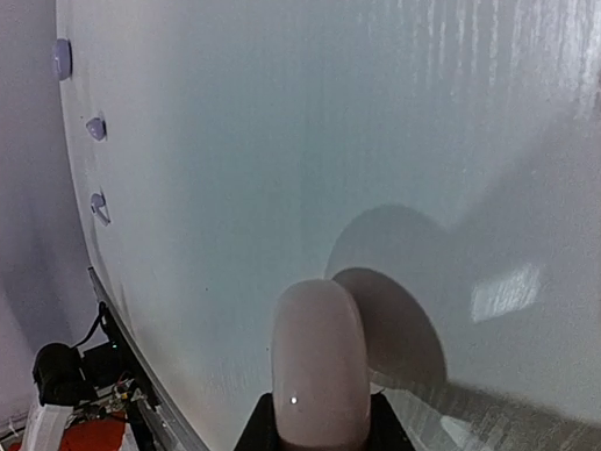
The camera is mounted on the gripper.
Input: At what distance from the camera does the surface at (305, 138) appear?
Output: It's roughly 105 millimeters from the lens.
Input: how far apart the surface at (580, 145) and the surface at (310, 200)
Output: It comes to 72 millimeters.
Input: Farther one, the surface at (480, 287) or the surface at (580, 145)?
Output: The surface at (480, 287) is further.
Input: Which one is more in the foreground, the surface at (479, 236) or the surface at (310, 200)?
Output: The surface at (479, 236) is closer.
